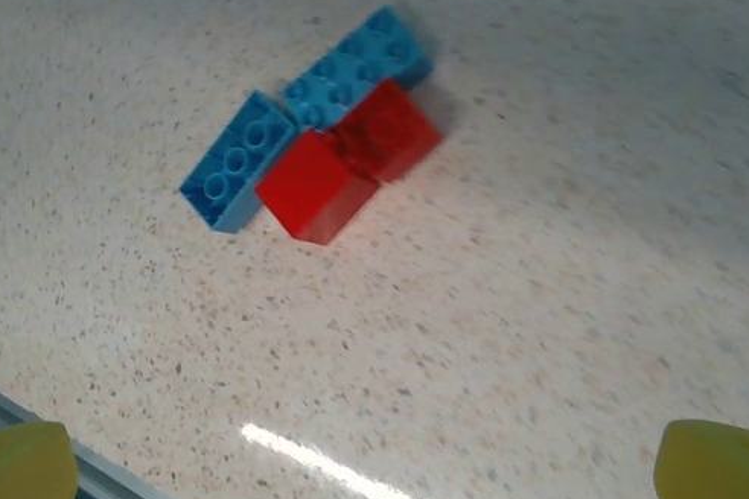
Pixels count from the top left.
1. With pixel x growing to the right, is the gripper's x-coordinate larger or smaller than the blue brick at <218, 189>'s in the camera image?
Larger.
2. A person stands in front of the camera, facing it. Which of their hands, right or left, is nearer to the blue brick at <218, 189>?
Right.
